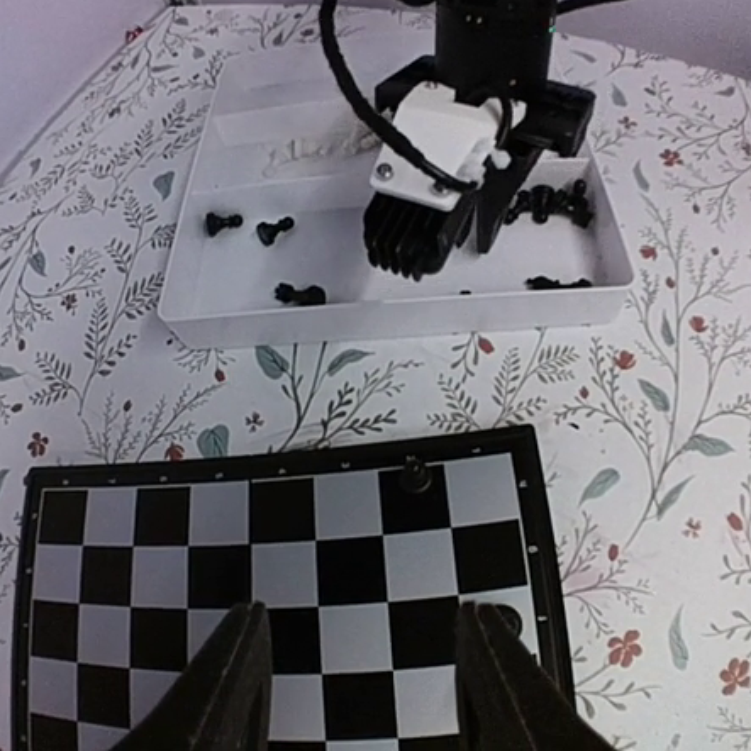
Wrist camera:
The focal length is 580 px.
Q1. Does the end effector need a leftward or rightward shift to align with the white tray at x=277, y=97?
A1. left

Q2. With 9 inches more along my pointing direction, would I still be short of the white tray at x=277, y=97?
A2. yes

